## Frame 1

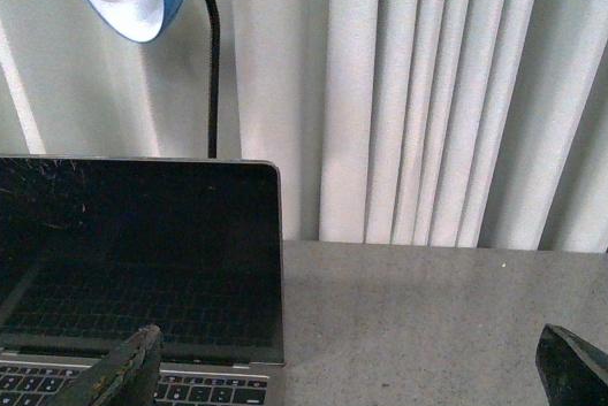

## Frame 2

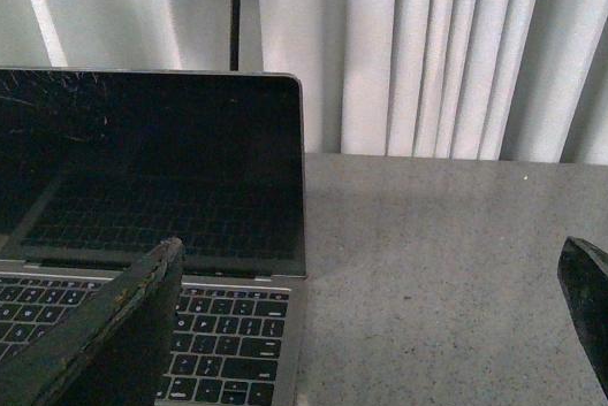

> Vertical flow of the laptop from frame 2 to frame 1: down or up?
down
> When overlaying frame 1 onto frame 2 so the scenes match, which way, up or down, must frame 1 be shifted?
up
